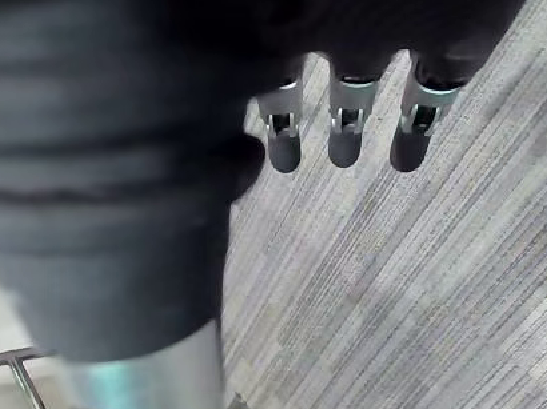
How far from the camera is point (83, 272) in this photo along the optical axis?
0.06 metres

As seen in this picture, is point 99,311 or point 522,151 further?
point 522,151

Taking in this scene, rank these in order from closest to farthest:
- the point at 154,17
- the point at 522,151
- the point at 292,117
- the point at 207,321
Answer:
1. the point at 154,17
2. the point at 207,321
3. the point at 292,117
4. the point at 522,151

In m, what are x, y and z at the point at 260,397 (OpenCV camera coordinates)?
(-0.027, 0.414, 0.826)

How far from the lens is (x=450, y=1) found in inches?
2.70

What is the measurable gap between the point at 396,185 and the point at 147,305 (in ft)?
2.11

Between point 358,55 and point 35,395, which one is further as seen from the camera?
point 35,395

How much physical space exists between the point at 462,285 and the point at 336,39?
1.994 ft

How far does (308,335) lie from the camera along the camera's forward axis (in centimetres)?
75.7

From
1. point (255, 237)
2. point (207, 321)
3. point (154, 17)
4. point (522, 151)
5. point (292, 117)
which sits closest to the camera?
point (154, 17)

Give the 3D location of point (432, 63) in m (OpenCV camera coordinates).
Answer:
(0.034, -0.029, 0.088)

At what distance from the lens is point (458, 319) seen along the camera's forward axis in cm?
59.3

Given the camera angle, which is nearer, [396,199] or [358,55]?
[358,55]

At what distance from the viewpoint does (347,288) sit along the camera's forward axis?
2.332 feet

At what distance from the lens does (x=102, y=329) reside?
0.199 feet

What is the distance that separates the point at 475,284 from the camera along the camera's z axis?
1.911ft

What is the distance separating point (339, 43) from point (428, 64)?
0.093 feet

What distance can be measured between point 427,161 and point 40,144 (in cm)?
64.5

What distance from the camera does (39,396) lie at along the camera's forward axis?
102.0 centimetres

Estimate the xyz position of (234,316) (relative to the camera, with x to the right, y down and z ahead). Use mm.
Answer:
(-87, 251, 881)

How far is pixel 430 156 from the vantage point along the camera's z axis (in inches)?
24.87

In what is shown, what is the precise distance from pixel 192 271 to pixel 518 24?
0.67 metres

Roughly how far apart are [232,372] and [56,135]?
0.92 m
